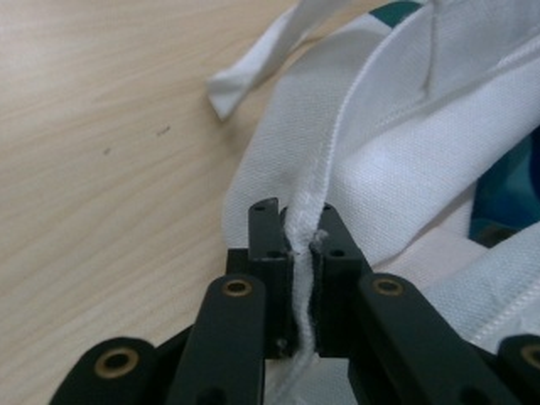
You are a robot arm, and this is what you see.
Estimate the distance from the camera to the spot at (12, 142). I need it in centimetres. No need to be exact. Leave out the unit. 18
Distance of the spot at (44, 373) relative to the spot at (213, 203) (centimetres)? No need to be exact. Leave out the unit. 10
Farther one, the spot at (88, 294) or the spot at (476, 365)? spot at (88, 294)
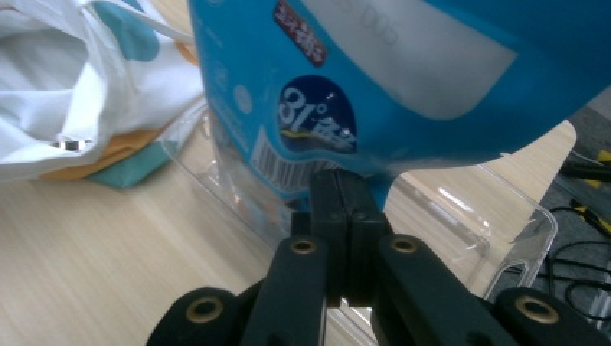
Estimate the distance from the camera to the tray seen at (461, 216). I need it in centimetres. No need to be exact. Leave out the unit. 31
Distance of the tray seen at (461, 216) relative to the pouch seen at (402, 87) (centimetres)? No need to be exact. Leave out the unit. 26
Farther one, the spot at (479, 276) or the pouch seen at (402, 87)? spot at (479, 276)
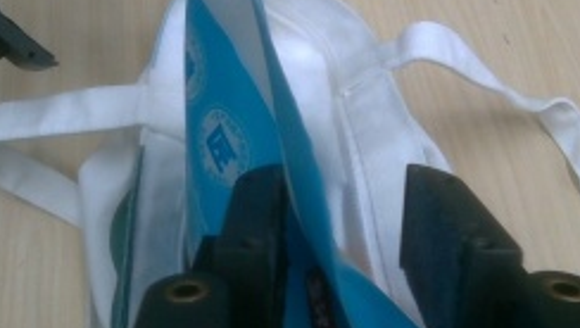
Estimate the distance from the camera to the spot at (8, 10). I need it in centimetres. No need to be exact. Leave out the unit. 35
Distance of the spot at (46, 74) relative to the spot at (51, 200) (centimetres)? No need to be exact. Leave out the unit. 9
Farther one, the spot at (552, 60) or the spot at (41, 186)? spot at (552, 60)
